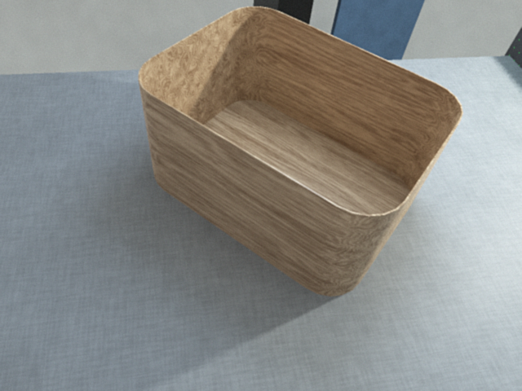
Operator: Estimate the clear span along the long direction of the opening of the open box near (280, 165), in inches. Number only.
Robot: 12
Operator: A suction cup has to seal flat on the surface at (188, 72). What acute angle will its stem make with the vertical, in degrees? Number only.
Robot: 90
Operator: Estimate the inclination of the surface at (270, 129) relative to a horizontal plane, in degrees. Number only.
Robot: 0
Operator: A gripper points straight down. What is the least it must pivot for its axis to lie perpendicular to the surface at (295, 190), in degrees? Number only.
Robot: 90
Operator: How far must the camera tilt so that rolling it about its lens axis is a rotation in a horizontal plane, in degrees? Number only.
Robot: 39
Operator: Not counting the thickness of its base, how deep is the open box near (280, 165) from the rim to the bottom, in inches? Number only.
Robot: 6
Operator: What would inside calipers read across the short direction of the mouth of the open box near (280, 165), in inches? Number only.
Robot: 9
